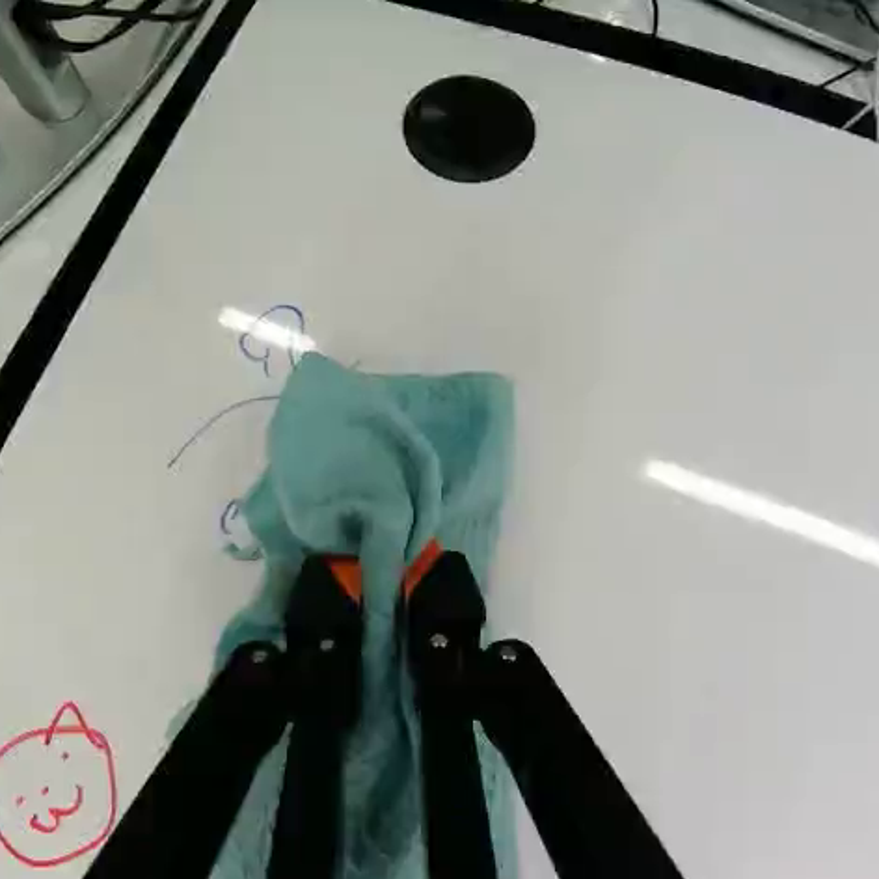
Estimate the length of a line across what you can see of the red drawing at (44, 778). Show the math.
Real size ≈ 6.4 cm
Endpoints: (21, 735), (83, 852)
Size in the image = √((83 - 21)² + (852 - 735)²) = 132 px
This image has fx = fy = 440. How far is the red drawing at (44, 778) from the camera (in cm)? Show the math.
Distance from the camera = focal length × real size / size in the image = 440 × 6.4 / 132 = 21.3 cm
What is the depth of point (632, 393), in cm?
25.7
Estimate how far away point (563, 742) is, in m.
0.098
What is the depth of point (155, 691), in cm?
22.4
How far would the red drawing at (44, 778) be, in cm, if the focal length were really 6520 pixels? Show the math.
Distance from the camera = focal length × real size / size in the image = 6520 × 6.4 / 132 = 316.1 cm
